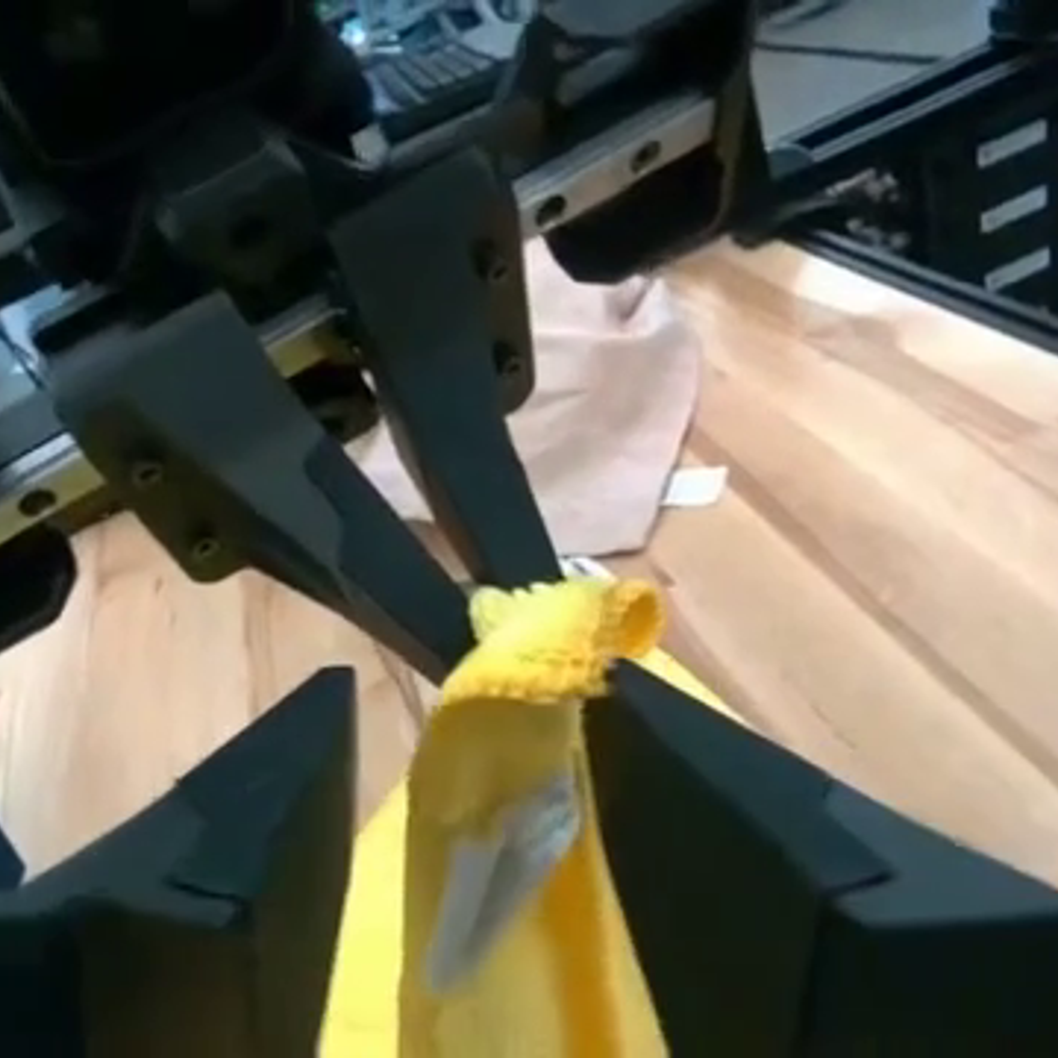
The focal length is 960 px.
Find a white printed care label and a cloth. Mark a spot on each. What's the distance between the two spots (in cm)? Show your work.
White printed care label: pixel (504, 865), depth ≈ 11.1 cm
Cloth: pixel (598, 427), depth ≈ 48.2 cm
Gap in the image plane ≈ 13.0 cm
Depth gap = 48.2 − 11.1 = 37.1 cm
Straight-line distance = √(gap in the image plane² + depth gap²) = √(13.0² + 37.1²) = 39.3 cm
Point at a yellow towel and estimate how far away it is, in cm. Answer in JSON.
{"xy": [486, 777], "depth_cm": 10.8}
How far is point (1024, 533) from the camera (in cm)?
32.0
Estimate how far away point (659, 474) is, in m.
0.430
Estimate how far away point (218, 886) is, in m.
0.058
